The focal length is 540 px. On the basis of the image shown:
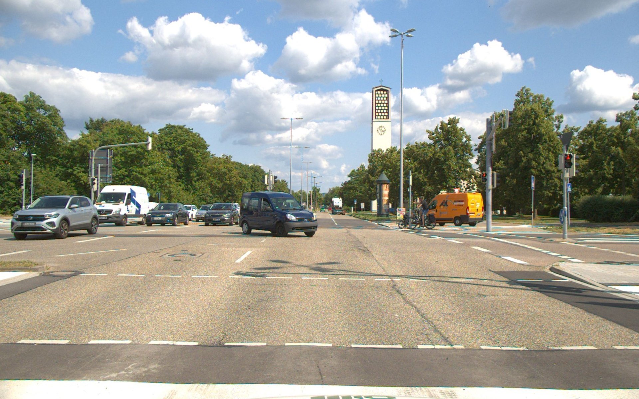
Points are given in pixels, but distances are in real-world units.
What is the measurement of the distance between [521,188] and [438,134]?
32.4ft

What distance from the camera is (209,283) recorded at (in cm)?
933

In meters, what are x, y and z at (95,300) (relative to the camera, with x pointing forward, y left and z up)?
(7.76, 3.31, -1.44)

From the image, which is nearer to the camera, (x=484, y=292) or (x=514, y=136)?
(x=484, y=292)

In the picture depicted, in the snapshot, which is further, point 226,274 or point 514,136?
point 514,136

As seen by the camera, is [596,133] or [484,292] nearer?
[484,292]

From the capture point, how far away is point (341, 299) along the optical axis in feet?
26.8

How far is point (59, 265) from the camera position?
38.8ft

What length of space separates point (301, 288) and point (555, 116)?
54.9 meters

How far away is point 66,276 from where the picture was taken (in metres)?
9.93

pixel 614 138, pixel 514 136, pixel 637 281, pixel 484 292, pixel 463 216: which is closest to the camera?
pixel 484 292

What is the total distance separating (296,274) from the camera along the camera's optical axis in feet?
35.1

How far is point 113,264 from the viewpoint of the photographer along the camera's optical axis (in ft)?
38.5

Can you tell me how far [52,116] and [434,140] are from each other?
141 ft

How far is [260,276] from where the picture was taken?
10.3 meters

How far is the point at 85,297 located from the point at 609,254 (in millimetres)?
13421

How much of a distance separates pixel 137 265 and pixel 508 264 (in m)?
8.44

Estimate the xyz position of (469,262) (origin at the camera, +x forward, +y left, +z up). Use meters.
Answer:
(12.86, -3.46, -1.51)

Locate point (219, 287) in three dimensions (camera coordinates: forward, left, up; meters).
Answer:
(8.97, 1.76, -1.46)

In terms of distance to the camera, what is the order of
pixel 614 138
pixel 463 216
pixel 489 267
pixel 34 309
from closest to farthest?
pixel 34 309, pixel 489 267, pixel 463 216, pixel 614 138

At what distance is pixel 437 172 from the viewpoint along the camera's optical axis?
56005 millimetres

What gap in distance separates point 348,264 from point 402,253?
113 inches

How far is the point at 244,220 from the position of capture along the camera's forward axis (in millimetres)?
23231
